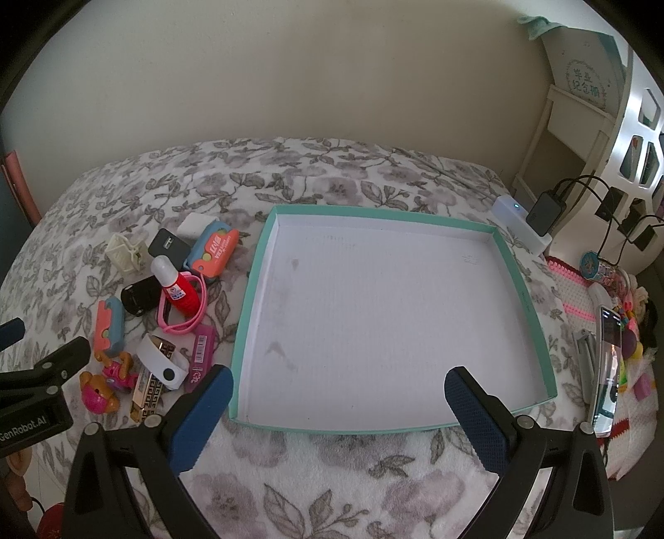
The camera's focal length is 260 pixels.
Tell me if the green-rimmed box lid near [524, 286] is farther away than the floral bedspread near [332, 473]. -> yes
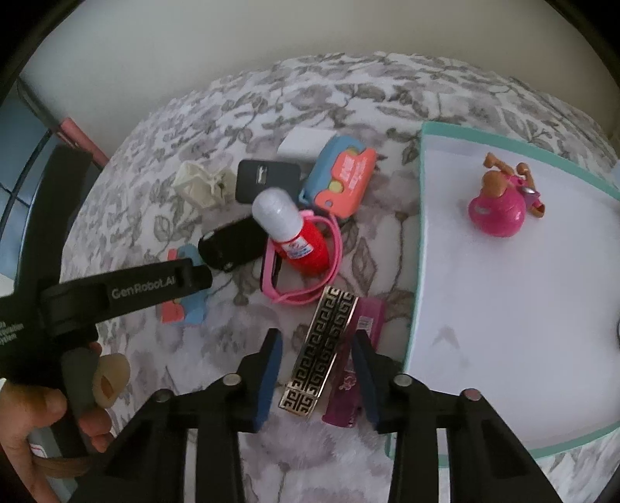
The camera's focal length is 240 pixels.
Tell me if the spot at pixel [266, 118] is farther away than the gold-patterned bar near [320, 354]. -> yes
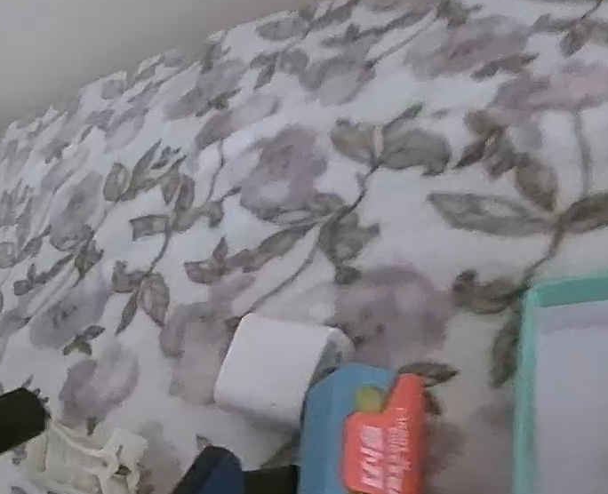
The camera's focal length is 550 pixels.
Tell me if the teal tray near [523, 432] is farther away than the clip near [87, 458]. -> no
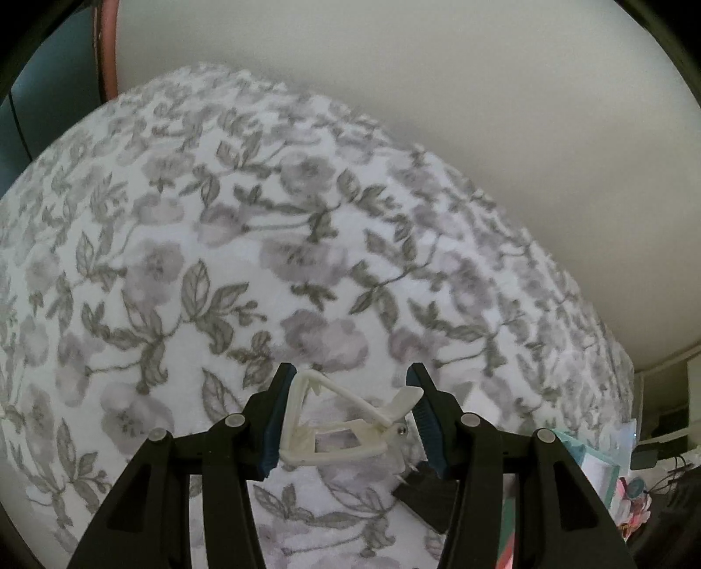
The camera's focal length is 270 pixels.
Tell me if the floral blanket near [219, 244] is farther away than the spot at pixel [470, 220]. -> no
